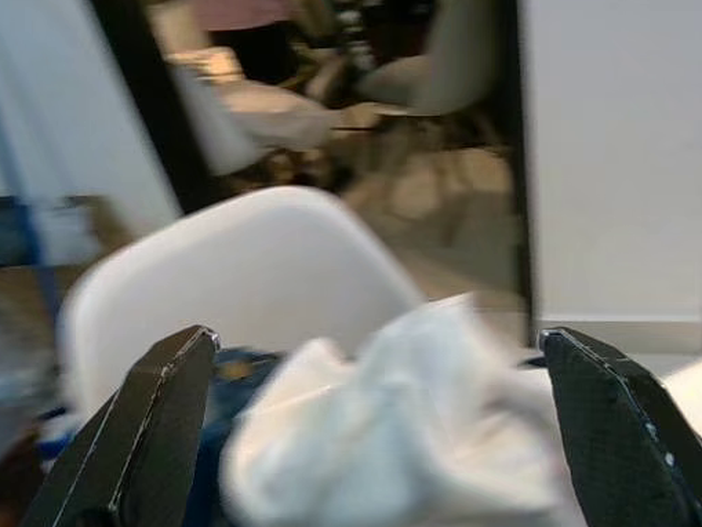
| the surface at (173, 315) z distance from camera | 46 cm. |
| the surface at (356, 280) z-depth | 51 cm. |
| camera proximity the surface at (679, 155) vs the surface at (653, 508) | The surface at (653, 508). |
| the surface at (548, 20) distance from viewpoint | 91 cm. |
